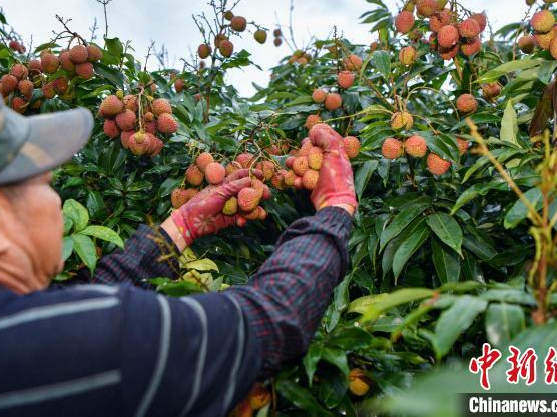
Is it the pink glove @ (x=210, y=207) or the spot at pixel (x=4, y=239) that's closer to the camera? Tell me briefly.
That would be the spot at pixel (x=4, y=239).
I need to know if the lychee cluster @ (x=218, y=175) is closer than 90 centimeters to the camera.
No
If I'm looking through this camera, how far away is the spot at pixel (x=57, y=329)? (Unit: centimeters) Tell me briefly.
About 84.7 centimeters from the camera.
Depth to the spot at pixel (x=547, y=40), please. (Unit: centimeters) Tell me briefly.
Around 132.7 centimeters.
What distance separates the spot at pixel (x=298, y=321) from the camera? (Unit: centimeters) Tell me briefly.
The spot at pixel (x=298, y=321) sits about 98.1 centimeters away.
